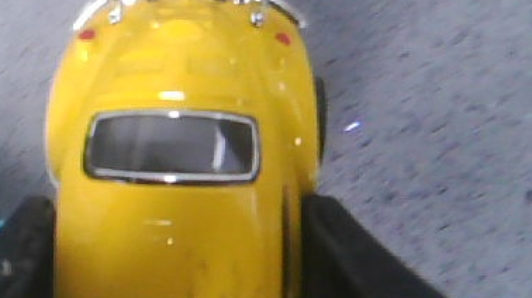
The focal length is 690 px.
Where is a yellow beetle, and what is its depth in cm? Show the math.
Location: (183, 138)
Opposite edges: (58, 216), (299, 216)
Span in the image = 299 - 58 = 241 px
Actual span ~ 3.6 cm
Depth = focal length * actual span / span in the image = 690 * 3.6 / 241 = 10.3 cm
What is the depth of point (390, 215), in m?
0.283
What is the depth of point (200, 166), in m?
0.096
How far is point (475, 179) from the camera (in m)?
0.272
